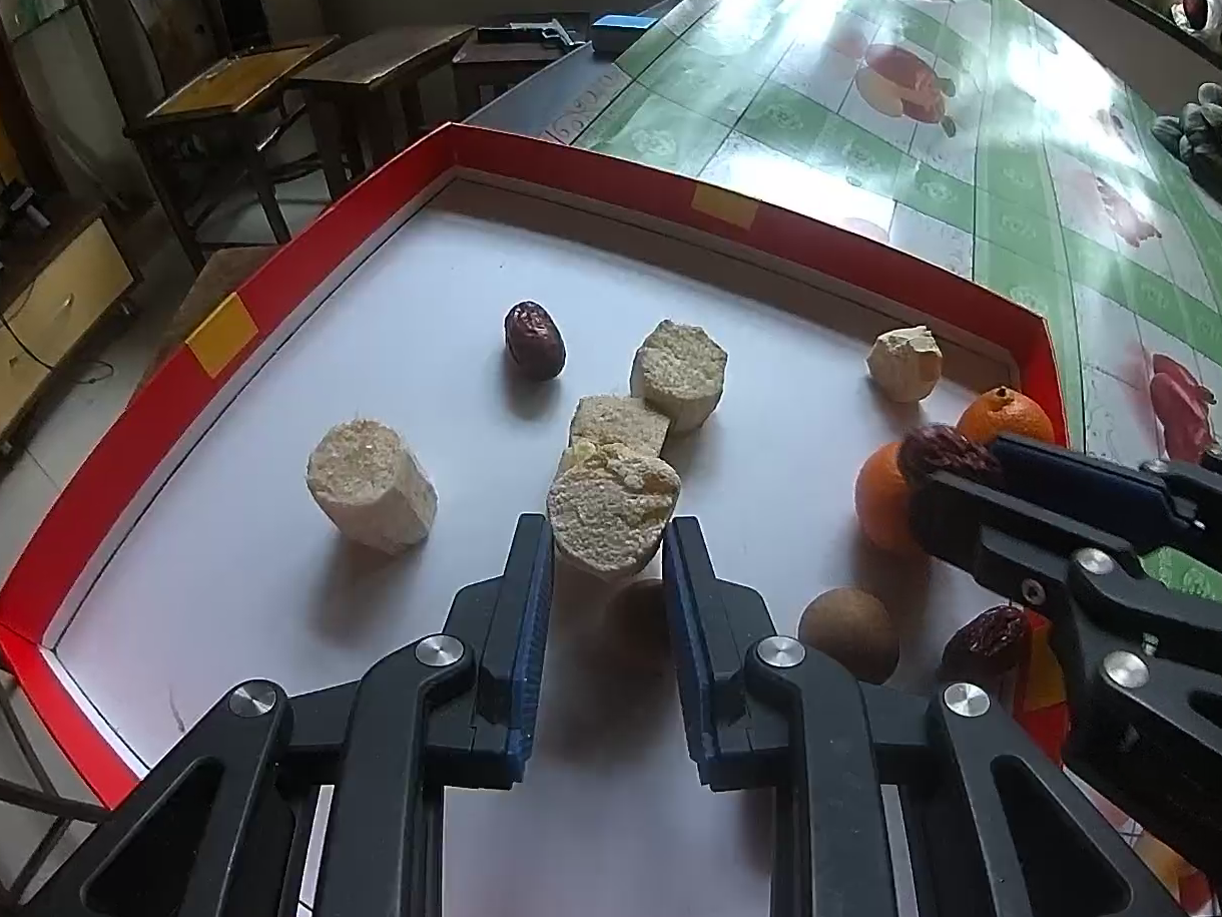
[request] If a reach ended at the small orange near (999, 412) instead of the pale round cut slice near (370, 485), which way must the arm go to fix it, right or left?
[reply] left
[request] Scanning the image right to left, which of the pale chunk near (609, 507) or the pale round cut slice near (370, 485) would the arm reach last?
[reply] the pale round cut slice
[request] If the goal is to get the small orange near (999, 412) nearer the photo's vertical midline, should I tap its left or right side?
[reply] right
